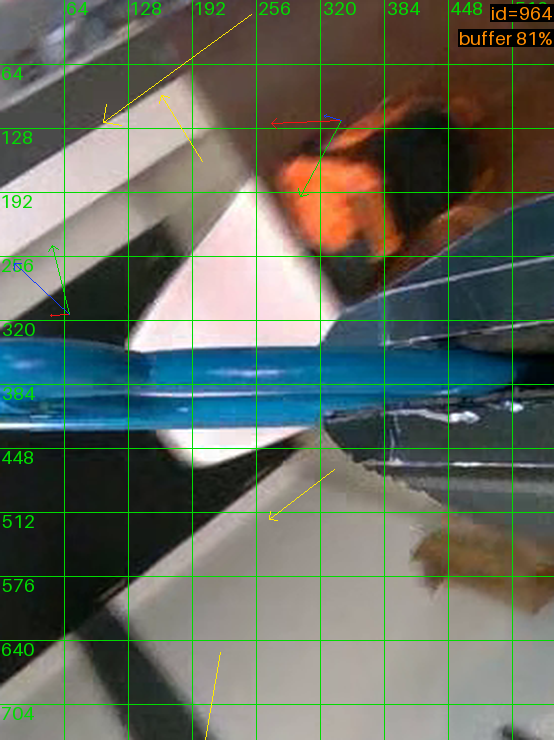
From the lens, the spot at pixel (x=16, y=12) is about 0.509m away.
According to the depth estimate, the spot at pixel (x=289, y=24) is 0.540m from the camera.
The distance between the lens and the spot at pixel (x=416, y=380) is 0.078m.
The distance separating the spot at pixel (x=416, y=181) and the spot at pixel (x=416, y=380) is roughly 0.388m.
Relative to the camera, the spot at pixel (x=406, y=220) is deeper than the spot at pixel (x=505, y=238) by 0.374m.
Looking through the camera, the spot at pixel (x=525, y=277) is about 0.073m away.
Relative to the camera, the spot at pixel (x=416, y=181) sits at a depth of 0.448m.
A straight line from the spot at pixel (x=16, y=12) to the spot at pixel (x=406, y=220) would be 0.277m long.
